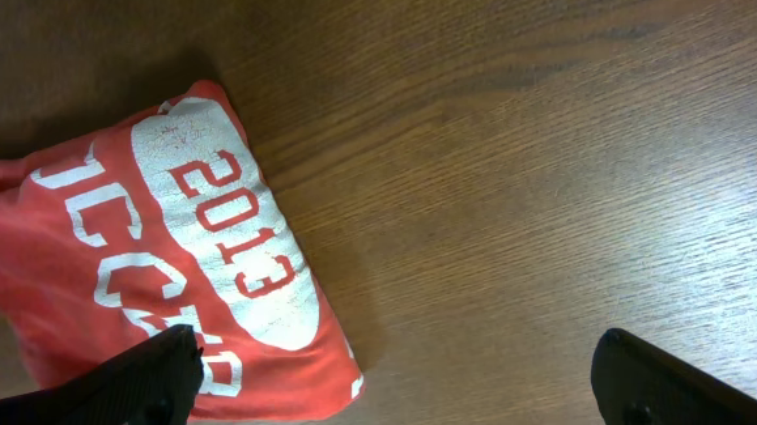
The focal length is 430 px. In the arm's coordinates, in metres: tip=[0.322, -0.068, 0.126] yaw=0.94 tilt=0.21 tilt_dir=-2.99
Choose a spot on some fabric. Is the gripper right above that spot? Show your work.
Fabric: at (140, 245)
Going straight down, the gripper lands at: (436, 189)
Gap right in the picture ≈ -0.145 m
Gap up in the picture ≈ -0.024 m
Picture right, in the arm's axes = (cos(yaw), sin(yaw)) = (cos(0.94), sin(0.94)) = (0.590, 0.808)
Picture up, in the arm's axes = (-sin(yaw), cos(yaw)) = (-0.808, 0.590)
Move = gap right * picture right + gap up * picture up = -0.145 * (0.590, 0.808) + (-0.024) * (-0.808, 0.590) = (-0.066, -0.131) m
New position = tip + move = (0.322, -0.068) + (-0.066, -0.131) = (0.256, -0.199) m
Length of the move = sqrt((-0.066)^2 + (-0.131)^2) = 0.147 m
Lined up (within 0.02 m)? 0.147 >= 0.02, so no
